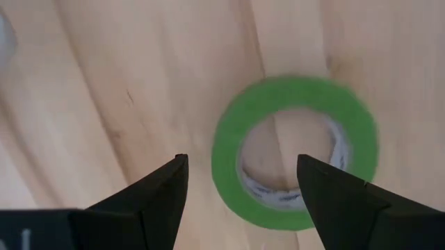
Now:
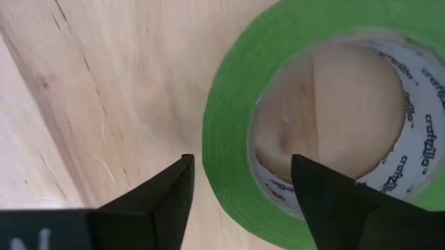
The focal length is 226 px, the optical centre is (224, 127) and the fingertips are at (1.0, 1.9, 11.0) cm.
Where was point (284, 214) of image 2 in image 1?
[262, 206]
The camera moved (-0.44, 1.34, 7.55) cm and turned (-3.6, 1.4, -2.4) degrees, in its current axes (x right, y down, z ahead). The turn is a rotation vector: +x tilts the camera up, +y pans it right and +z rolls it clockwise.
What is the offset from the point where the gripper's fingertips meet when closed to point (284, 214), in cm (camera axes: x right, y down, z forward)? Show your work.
In image 1: (262, 206)
Lens distortion: small
With the camera's turn undone = (262, 206) rotated by (3.6, -1.4, 2.4) degrees = (253, 191)
Shift in x = 253 - 284 = -31 px
Pixels from centre = 253 - 224 = 29 px
Depth = (focal length * move right - pixels from centre * move ahead) / shift = (226 * (-0.44) - 29 * 7.55) / (-31) = (-99.44 - 218.95) / (-31) = -318.39 / (-31) = 10.3 cm
Right of the camera = (x - centre x) * depth / focal length = (284 - 224) * 10.3 / 226 = 2.7 cm
Down from the camera = (y - centre y) * depth / focal length = (214 - 127) * 10.3 / 226 = 4.0 cm
From the fingertips = (right, down, depth) - fingertips = (2.7, 4.0, 10.3) - (1.0, 1.9, 11.0) = (1.7, 2.1, -0.7) cm
Is that point where the fingertips would close? maybe
